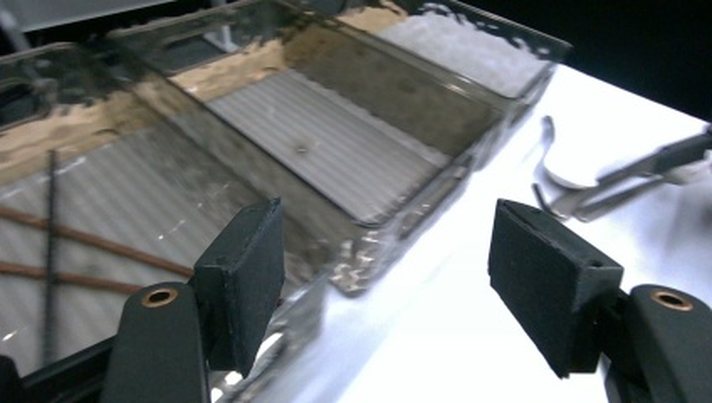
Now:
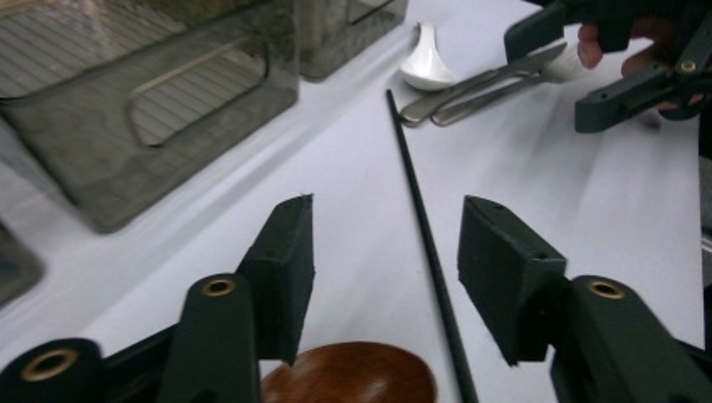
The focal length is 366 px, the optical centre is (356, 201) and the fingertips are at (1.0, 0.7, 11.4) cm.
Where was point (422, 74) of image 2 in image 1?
[563, 173]
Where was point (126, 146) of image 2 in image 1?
[393, 243]
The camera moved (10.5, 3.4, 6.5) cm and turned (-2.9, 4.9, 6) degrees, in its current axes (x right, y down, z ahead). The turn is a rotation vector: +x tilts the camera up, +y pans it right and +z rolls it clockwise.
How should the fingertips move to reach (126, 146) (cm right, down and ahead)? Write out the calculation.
Same point in image 1: (393, 243)
Lens distortion: small
With the camera's turn undone = (393, 243) rotated by (2.9, -4.9, -6) degrees = (365, 222)
Disparity in x = 365 − 126 = 239 px
Pixels from centre = 365 − 356 = 9 px
Depth = (focal length × move right − pixels from centre × move ahead) / disparity = (366 × 10.5 − 9 × 6.5) / 239 = (3843 − 58.5) / 239 = 3784.5 / 239 = 15.8 cm
Right of the camera = (x − centre x) × depth / focal length = (126 − 356) × 15.8 / 366 = -9.9 cm
Down from the camera = (y − centre y) × depth / focal length = (146 − 201) × 15.8 / 366 = -2.4 cm
From the fingertips = (right, down, depth) − fingertips = (-9.9, -2.4, 15.8) − (1.0, 0.7, 11.4) = (-10.9, -3.1, 4.4) cm
If I closed now, would that point be between the fingertips? no
